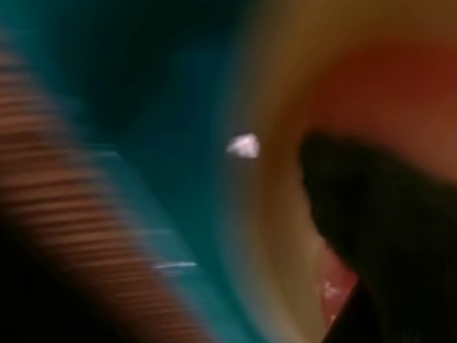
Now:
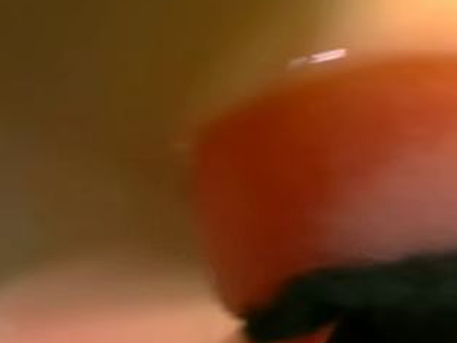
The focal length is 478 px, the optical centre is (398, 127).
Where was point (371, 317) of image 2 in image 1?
on the gripper
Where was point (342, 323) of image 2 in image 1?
on the gripper
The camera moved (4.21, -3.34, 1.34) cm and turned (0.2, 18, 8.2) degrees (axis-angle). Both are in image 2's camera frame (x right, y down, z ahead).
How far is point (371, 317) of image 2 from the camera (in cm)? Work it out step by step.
Match in image 1: it moves with the camera, so can't triangulate
Depth by eye ≈ 7.2 cm
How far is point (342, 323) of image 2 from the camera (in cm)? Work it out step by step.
Match in image 1: it moves with the camera, so can't triangulate
Depth by eye ≈ 7.1 cm
